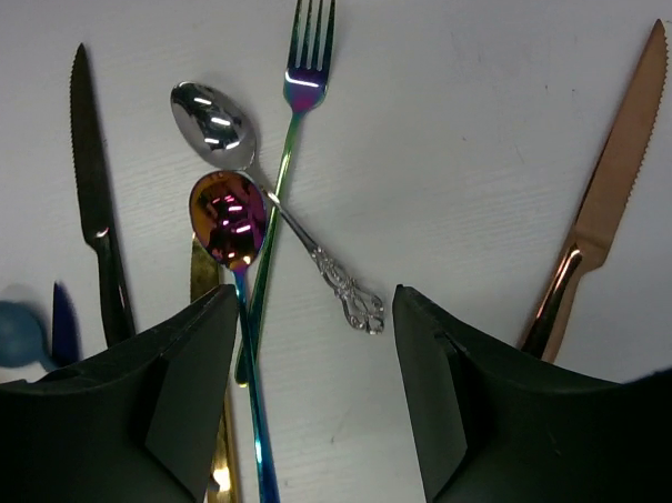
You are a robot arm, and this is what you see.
Query: If someone at the camera is told to take the rightmost of the two, which do they pick, the black knife at pixel (88, 147) or the gold knife at pixel (589, 241)?
a: the black knife b: the gold knife
Result: b
Query: Which side edge of the image is the blue utensil at pixel (3, 331) not nearer to than the gold knife at pixel (589, 241), right or left?
a: left b: right
Result: b
Query: In a per-half count of items, which half's total, right or left, does the blue utensil at pixel (3, 331) not add to?
a: right b: left
Result: a
Query: If a gradient fades the image to black at its top edge, which of the black knife at pixel (88, 147) or the gold knife at pixel (589, 241) would be dimmed more?
a: the gold knife b: the black knife
Result: b
